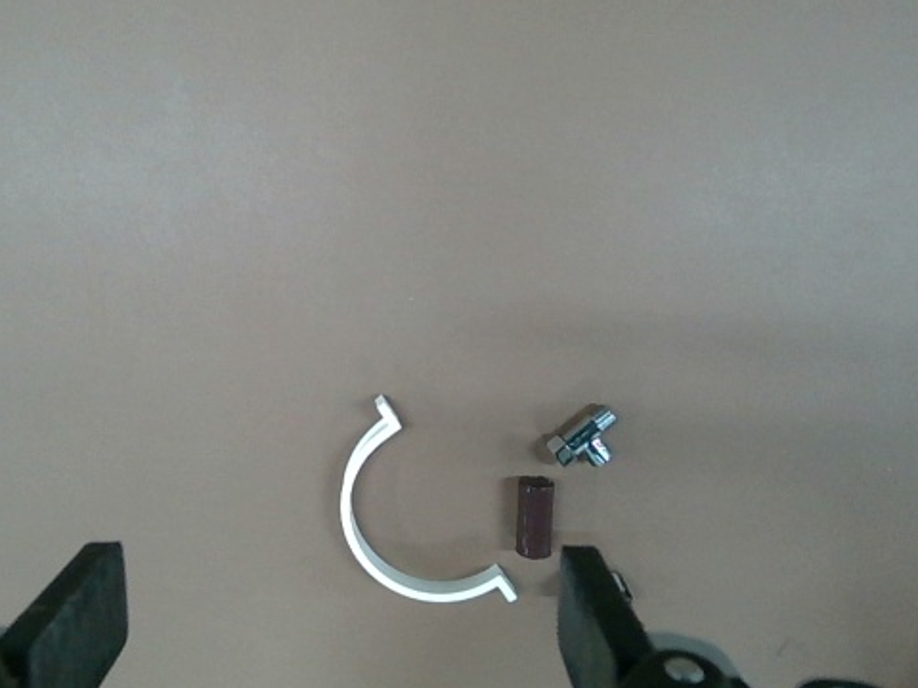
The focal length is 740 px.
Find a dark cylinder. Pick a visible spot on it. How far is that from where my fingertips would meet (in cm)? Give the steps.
Where the fingertips would meet: at (342, 588), depth ≈ 16.4 cm
Dark cylinder: at (532, 534), depth ≈ 59.8 cm
Ahead = object depth − fingertip depth = 59.8 − 16.4 = 43.4 cm
Right of the fingertips ≈ 12.7 cm
Down from the fingertips ≈ 12.1 cm
Distance = √(ahead² + right² + down²) = √(43.4² + 12.7² + 12.1²) = 46.8 cm
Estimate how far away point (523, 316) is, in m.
0.60
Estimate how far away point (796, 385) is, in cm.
61.1
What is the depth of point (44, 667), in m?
0.12
